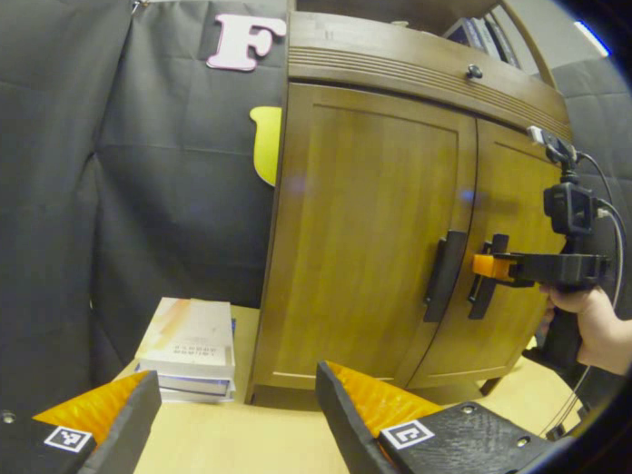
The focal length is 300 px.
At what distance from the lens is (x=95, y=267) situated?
2.818 ft

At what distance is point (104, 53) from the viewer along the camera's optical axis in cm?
62.6

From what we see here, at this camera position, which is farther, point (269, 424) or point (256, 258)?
point (256, 258)

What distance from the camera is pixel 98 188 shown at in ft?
2.620

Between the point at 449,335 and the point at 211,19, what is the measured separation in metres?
1.311

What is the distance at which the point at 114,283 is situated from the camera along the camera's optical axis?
890 mm

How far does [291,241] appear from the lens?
35.3 centimetres

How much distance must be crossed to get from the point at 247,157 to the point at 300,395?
778 mm

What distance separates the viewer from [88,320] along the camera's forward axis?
2.643 ft

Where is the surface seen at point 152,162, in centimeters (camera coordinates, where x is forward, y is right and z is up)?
(83.2, -53.8, 29.3)

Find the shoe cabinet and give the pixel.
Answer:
[380,74]

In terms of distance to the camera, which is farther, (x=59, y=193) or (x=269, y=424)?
(x=59, y=193)

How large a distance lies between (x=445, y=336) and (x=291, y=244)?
300mm

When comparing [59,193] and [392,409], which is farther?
[59,193]

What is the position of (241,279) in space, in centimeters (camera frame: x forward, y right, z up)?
(95.8, -25.2, -16.6)

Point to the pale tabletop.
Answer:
(234,473)

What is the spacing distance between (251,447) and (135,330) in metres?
0.858

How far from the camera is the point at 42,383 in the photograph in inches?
21.05

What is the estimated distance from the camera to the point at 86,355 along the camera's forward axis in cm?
78.9
